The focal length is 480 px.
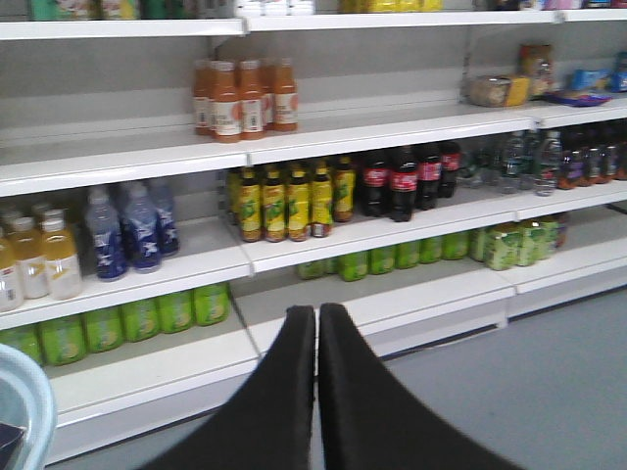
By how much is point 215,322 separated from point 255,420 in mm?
1453

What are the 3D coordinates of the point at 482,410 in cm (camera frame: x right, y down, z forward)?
(47.8, 53.2, 135.9)

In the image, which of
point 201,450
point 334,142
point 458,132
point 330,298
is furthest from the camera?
point 330,298

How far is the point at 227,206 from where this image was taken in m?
1.52

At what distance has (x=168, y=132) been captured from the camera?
1.38 m

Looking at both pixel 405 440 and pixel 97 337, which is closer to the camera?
pixel 405 440

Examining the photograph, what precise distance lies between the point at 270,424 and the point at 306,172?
131.1cm

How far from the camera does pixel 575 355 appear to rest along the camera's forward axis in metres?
1.56

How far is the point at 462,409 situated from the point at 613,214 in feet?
4.41

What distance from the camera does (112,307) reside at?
1316 millimetres

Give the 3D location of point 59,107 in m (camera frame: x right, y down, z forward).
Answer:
(-0.652, -0.294, 1.271)

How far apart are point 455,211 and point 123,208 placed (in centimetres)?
101.6

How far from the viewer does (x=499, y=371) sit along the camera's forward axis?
1504 millimetres

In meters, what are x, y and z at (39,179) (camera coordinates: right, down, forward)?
(-0.565, -0.084, 1.022)

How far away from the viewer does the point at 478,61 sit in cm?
172.9

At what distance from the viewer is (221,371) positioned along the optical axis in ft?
4.28

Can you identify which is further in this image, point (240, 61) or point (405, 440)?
point (240, 61)

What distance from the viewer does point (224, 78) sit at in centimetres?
122.1

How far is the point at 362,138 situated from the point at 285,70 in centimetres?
28.8

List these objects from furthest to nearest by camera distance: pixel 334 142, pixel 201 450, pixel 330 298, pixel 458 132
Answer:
pixel 330 298, pixel 458 132, pixel 334 142, pixel 201 450

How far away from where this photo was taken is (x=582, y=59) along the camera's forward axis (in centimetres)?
191.5

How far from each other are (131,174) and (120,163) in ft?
0.20

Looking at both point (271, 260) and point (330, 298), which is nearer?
point (271, 260)
